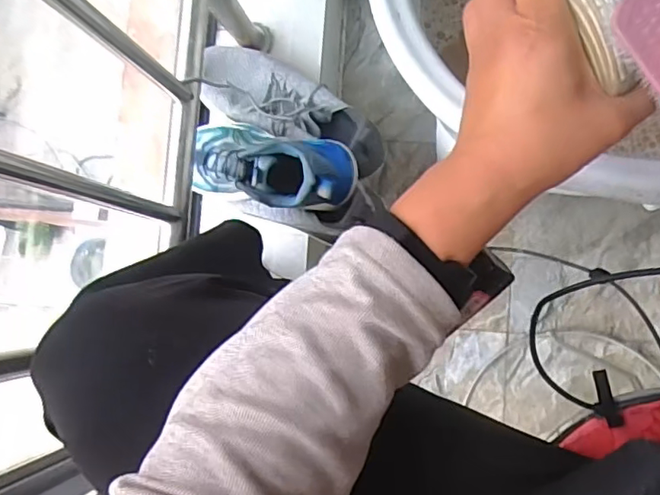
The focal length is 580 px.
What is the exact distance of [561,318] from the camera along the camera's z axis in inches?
34.58

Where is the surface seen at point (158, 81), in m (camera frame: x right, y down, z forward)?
(-0.173, -0.168, 0.596)

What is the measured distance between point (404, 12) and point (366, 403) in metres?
0.328

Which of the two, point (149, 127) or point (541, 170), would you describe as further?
point (149, 127)

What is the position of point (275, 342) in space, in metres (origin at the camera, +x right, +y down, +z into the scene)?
(-0.026, 0.045, 0.275)

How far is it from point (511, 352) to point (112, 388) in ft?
2.263

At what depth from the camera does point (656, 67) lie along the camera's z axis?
0.821 ft

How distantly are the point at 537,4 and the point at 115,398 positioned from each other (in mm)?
309

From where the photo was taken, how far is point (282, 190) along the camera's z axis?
68.4cm

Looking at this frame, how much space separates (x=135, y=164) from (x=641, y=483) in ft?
2.753

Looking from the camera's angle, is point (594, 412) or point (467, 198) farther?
point (594, 412)

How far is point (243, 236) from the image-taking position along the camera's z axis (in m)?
0.696

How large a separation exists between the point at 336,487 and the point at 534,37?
0.789ft

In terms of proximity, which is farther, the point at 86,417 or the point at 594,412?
the point at 594,412

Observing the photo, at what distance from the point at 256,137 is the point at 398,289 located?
0.514 m

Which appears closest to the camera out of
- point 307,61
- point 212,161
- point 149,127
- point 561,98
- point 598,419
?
point 561,98

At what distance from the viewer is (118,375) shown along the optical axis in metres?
0.346

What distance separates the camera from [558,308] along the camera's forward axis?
879mm

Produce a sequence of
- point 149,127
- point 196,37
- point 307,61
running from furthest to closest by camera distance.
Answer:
point 149,127
point 307,61
point 196,37

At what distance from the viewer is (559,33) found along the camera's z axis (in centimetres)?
27.1

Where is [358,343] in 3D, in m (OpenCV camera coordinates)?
(0.014, 0.044, 0.267)

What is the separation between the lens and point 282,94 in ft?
2.615

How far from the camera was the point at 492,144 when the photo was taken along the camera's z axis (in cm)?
28.2
